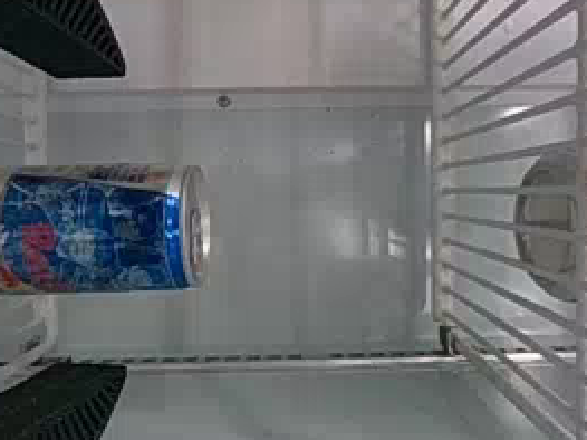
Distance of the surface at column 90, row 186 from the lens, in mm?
around 185mm
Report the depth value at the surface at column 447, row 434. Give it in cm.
around 23.0cm
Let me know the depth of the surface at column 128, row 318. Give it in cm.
around 35.1cm
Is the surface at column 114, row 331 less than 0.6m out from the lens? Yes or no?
yes
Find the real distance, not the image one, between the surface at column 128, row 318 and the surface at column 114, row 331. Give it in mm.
around 14mm
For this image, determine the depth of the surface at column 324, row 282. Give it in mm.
around 349mm
